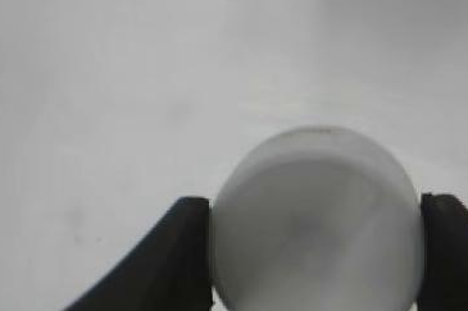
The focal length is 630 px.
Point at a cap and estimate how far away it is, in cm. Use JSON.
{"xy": [318, 239], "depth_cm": 10.4}
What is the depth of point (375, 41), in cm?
19.0
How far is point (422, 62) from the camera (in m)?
0.19
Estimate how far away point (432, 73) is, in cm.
18.9
